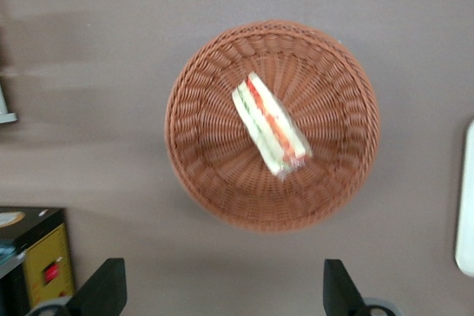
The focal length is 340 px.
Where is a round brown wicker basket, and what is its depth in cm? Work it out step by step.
Pixel: (305, 66)
Opposite edges: (166, 126), (378, 126)
Span in pixels = 378 − 166 = 212 px
True span ≈ 28.7 cm
Distance from the camera = focal length × true span / span in pixels = 340 × 28.7 / 212 = 46.0 cm
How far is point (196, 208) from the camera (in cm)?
55.0
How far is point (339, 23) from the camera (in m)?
0.473
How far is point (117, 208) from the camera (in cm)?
55.6
